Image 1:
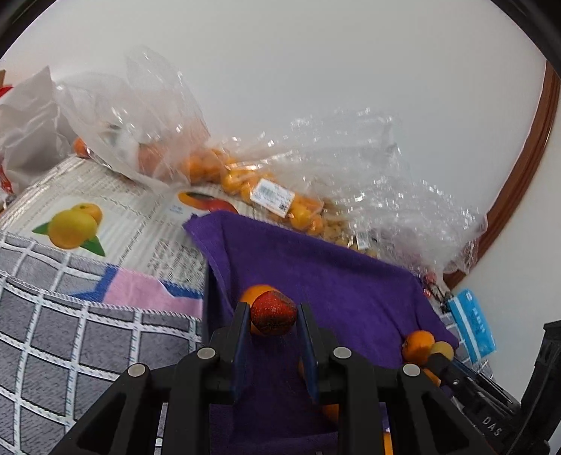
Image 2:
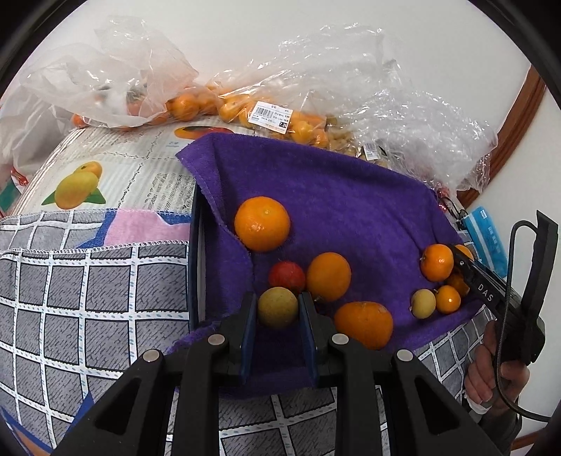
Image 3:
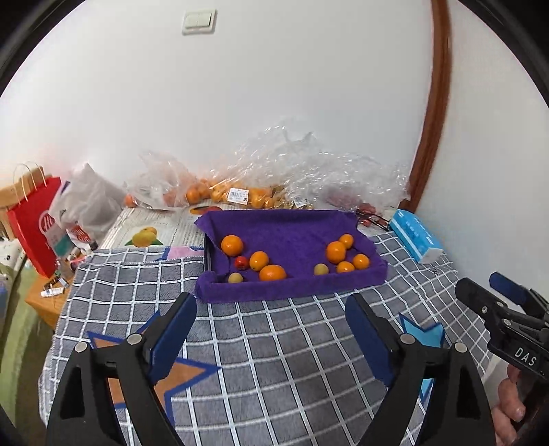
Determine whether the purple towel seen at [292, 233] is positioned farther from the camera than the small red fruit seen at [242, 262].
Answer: yes
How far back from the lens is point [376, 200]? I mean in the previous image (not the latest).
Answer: 0.252 m
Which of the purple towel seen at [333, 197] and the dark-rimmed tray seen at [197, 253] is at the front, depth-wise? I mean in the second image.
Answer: the dark-rimmed tray
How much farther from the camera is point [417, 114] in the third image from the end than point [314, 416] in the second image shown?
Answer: 0.254 m
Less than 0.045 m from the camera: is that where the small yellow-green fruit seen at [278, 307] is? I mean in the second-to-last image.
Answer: no
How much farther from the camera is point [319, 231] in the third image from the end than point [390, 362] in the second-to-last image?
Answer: 0.275 m
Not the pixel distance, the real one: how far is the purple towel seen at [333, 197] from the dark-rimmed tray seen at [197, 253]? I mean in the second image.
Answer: 0.164 m
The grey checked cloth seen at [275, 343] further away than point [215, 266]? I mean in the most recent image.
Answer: no
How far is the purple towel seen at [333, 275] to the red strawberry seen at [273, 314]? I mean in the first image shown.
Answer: 0.184 m
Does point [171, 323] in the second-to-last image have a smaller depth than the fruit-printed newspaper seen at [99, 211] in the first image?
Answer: yes
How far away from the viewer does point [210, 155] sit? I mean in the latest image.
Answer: 0.542 m
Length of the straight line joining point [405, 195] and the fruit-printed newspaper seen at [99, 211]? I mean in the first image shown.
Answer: 0.419 m
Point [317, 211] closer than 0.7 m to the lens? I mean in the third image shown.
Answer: yes
